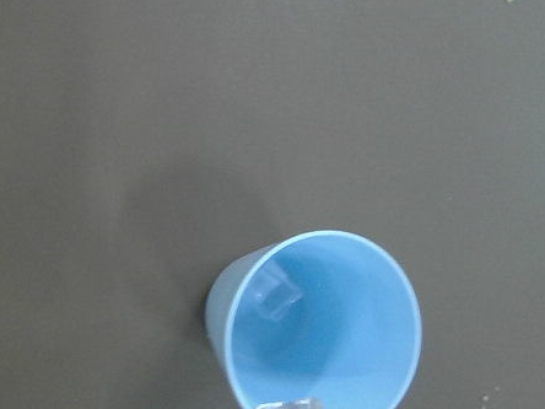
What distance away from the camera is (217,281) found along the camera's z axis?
268 millimetres

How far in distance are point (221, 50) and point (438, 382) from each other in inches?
8.35

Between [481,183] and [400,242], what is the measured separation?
64 millimetres

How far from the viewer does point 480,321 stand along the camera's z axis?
1.076 feet

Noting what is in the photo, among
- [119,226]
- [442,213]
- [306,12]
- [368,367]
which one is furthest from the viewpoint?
[442,213]

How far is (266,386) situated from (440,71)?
0.199 m

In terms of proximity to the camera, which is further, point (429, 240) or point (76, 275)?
point (429, 240)

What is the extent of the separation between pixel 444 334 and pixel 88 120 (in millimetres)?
219

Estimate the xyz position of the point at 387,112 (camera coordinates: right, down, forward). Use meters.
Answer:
(0.064, -0.051, 0.317)

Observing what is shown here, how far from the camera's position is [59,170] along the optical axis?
258 mm

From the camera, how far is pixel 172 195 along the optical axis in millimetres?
275

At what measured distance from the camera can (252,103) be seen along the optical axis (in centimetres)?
29.1

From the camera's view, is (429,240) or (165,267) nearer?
(165,267)

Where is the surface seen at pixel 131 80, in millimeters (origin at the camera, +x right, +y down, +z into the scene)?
(-68, -60, 272)

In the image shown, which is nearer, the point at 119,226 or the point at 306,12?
the point at 119,226

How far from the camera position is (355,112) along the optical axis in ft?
1.018

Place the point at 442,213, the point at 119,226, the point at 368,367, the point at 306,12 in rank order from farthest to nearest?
1. the point at 442,213
2. the point at 306,12
3. the point at 119,226
4. the point at 368,367

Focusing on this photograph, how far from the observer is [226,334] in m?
0.195

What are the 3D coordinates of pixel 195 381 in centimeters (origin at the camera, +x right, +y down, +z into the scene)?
(-3.7, 8.4, 27.3)

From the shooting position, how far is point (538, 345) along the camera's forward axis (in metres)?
0.340

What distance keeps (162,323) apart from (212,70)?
126mm

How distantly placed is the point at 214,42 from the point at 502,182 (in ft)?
0.612

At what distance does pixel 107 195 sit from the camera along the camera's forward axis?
0.868 feet
